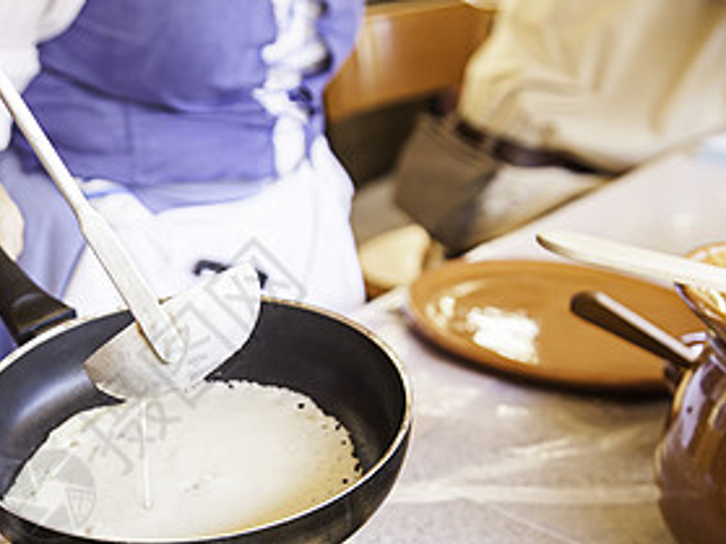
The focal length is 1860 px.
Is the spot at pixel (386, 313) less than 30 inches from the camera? No.
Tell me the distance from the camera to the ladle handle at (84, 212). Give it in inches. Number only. 37.5
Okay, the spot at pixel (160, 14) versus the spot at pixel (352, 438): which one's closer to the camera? spot at pixel (352, 438)
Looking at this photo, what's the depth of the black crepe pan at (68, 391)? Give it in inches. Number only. 43.2
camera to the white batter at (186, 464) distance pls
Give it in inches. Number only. 40.5
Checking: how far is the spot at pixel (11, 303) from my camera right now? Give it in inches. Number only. 41.3
